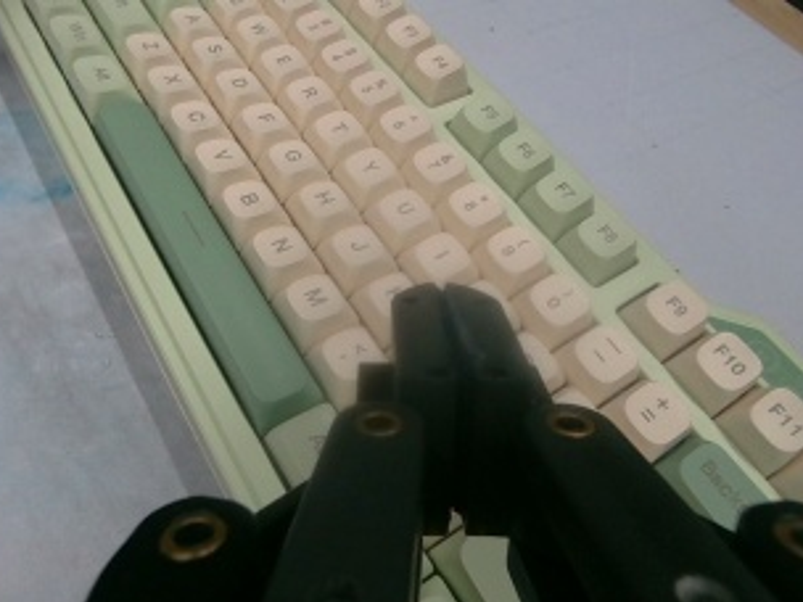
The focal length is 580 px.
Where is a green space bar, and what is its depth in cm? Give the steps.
Pixel: (270, 378)
Edges: (171, 274), (228, 241)
Size in pixels = √((228 - 171)² + (274 - 241)²) = 66 px
True size ≈ 1.7 cm
Depth = focal length · true size / size in pixels = 580 · 1.7 / 66 = 14.9 cm
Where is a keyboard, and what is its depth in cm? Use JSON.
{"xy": [313, 172], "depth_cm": 17.2}
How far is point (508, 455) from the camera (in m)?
0.077
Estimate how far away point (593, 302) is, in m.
0.162
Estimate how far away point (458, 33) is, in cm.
27.9
